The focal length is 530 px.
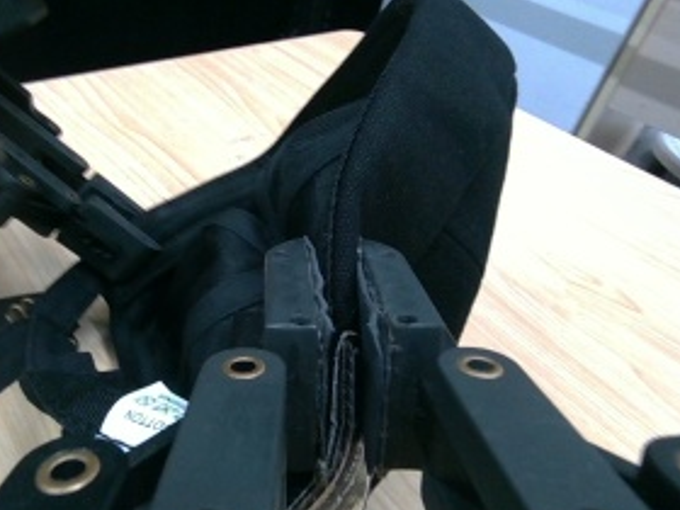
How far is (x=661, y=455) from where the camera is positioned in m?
0.06

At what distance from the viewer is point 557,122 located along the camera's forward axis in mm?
1412

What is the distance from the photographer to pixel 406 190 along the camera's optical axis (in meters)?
0.14

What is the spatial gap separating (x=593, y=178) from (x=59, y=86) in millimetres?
436

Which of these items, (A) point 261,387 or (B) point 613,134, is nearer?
(A) point 261,387

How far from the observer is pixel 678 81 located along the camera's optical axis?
1.26m

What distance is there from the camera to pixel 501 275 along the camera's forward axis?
32.8 cm

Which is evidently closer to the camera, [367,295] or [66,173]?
[367,295]

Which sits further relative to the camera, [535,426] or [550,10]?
[550,10]

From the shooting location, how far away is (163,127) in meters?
0.38

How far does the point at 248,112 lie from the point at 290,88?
0.07 m

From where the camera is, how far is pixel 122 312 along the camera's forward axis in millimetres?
223

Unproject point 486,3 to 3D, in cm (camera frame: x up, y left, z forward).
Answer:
(65.0, -37.6, 140.0)

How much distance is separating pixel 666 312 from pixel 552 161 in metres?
0.17

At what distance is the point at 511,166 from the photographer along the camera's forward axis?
438mm

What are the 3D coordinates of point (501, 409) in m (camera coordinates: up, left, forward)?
(-0.018, -0.019, 0.064)

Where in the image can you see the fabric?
[341,360]

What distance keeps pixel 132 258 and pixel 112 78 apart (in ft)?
0.91
